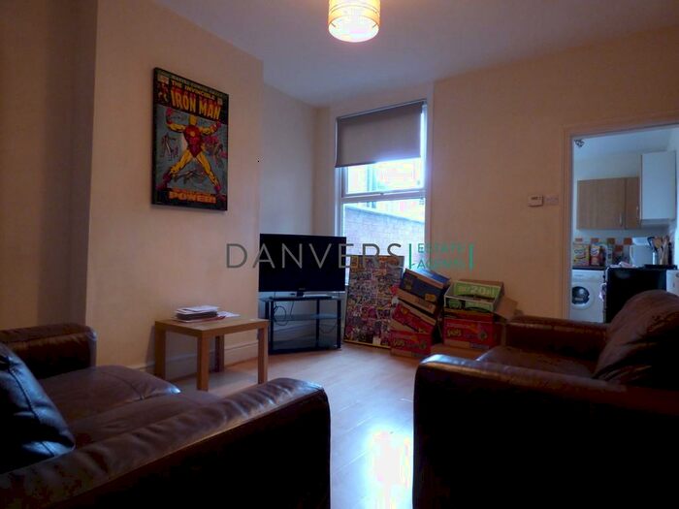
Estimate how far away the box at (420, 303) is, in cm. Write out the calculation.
Edges: (396, 292), (437, 311)
Physical size ≈ 41.8 cm
Size in pixels = √((437 − 396)² + (311 − 292)²) = 45 px
Focal length ≈ 390 px
Distance = focal length × physical size / size in pixels = 390 × 41.8 / 45 = 362.3 cm
